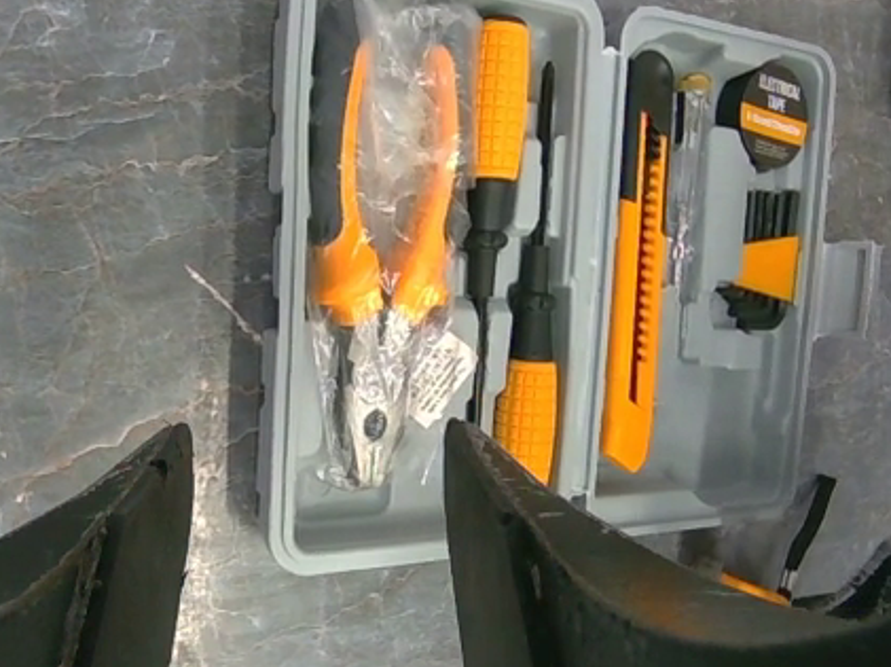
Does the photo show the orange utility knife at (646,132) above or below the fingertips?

Above

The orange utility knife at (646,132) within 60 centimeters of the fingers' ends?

Yes

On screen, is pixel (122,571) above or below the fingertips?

Below

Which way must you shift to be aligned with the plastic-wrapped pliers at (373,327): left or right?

right

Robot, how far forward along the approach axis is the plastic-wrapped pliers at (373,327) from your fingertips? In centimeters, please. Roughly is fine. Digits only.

10

